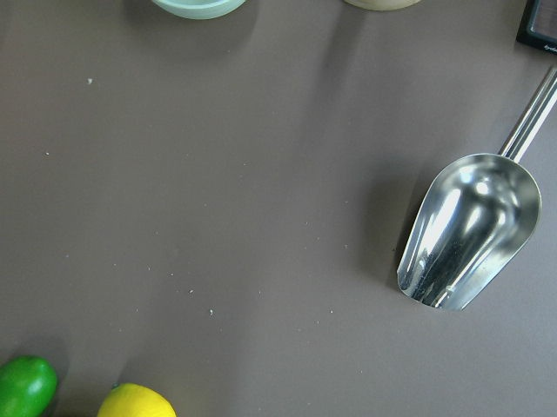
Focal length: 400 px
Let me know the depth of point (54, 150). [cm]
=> 39.4
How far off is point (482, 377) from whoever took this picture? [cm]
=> 37.9
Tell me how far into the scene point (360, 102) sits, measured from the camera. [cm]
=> 39.8
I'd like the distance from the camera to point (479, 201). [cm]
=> 37.1
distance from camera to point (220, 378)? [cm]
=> 37.8
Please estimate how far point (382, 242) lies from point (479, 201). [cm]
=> 9.6
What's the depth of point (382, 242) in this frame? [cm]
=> 38.8
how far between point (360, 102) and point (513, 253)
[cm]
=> 19.7
